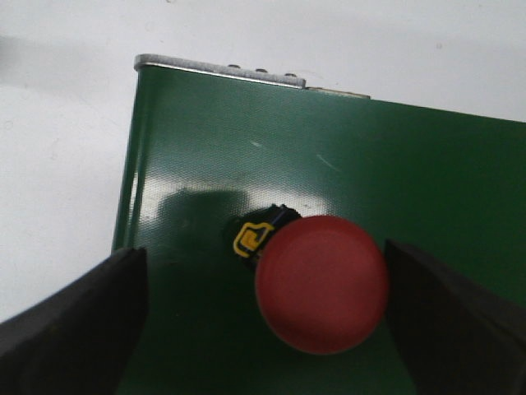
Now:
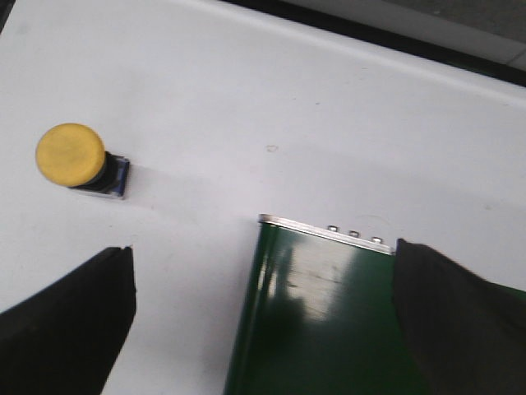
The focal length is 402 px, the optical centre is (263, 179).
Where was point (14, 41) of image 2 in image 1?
out of view
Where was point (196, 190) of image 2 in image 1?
[79, 59]
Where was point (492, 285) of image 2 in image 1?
on the gripper
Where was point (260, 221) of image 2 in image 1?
[139, 66]
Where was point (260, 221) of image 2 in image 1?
[138, 66]
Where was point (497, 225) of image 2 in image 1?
[452, 67]
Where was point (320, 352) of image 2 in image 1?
[225, 213]
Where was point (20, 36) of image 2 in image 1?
out of view
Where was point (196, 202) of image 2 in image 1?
[80, 74]
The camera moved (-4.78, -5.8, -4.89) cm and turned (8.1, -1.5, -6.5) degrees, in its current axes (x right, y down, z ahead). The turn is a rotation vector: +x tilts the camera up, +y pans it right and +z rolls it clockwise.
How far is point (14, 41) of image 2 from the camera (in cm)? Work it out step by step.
In image 1: out of view, so can't triangulate
Depth by eye ≈ 32.5 cm
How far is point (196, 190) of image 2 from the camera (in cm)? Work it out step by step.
In image 1: (79, 59)
Lens distortion: small
With the camera's turn undone = (79, 59) rotated by (-8.1, 1.5, 6.5) degrees = (108, 101)
Shift in y = 101 - 190 = -89 px
Pixels from centre = 101 - 179 = -78 px
Depth = (focal length × move down - pixels from centre × move ahead) / shift = (402 × (-5.8) - (-78) × (-4.89)) / (-89) = (-2331.6 - 381.42) / (-89) = -2713.02 / (-89) = 30.5 cm
